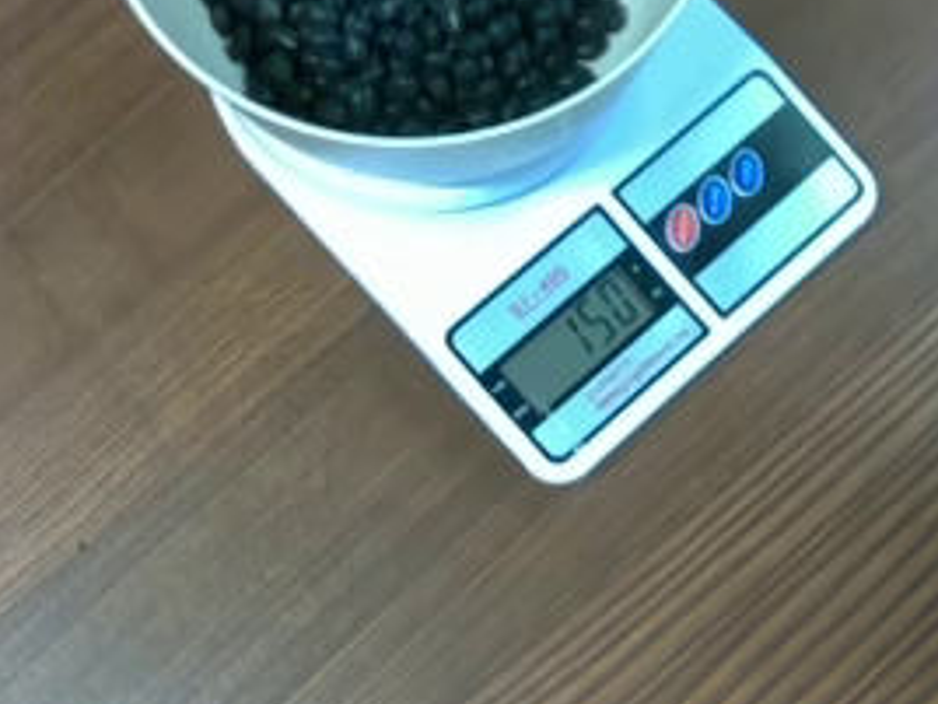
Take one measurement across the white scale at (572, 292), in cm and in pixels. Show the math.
Physical size ≈ 15.0 cm
Edges: (386, 309), (721, 11)
Size in pixels = sqrt((721 - 386)^2 + (309 - 11)^2) = 448 px
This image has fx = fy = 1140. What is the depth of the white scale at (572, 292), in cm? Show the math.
Distance = focal length * physical size / size in pixels = 1140 * 15.0 / 448 = 38.2 cm
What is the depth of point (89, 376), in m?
0.374
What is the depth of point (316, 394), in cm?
37.6
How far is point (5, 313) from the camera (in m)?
0.377
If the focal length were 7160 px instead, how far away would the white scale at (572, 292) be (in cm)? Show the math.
Distance = focal length * physical size / size in pixels = 7160 * 15.0 / 448 = 239.7 cm
